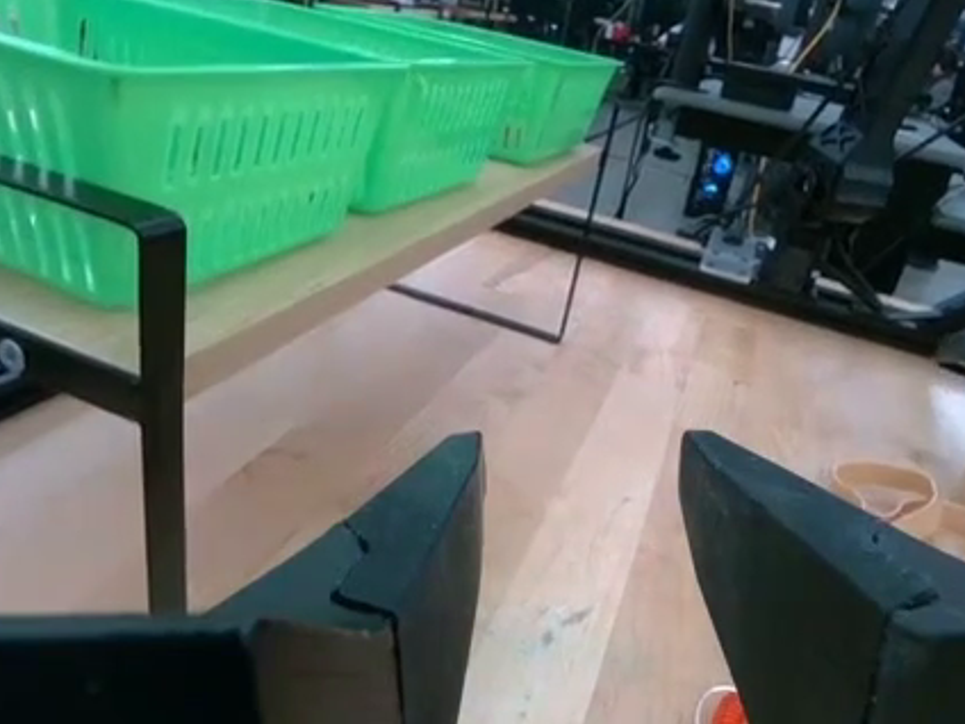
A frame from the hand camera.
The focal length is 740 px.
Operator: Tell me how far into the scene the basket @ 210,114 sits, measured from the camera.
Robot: 15.9 centimeters
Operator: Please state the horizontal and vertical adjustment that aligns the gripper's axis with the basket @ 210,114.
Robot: 7.7 centimeters left, 4.4 centimeters up
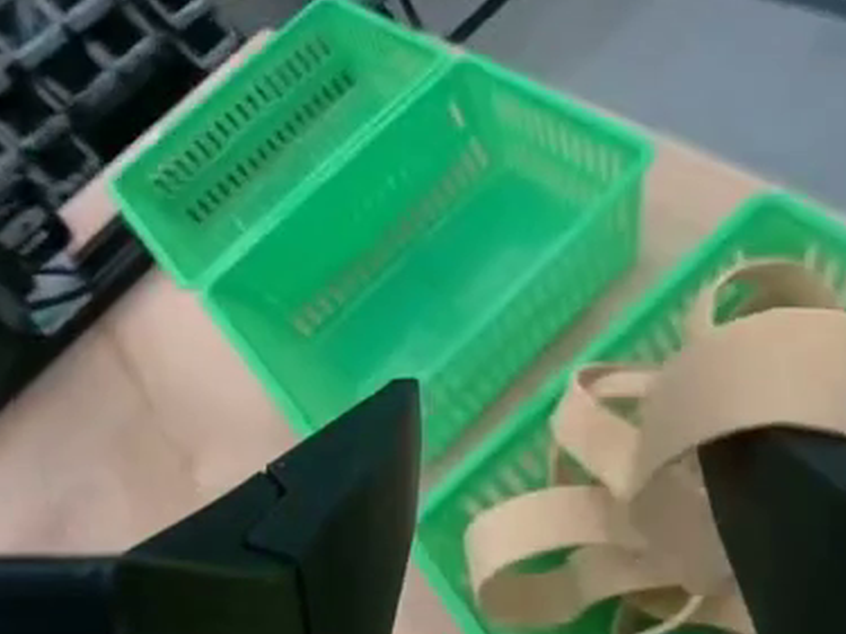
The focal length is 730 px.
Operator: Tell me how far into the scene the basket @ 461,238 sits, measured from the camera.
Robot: 33.6 centimeters
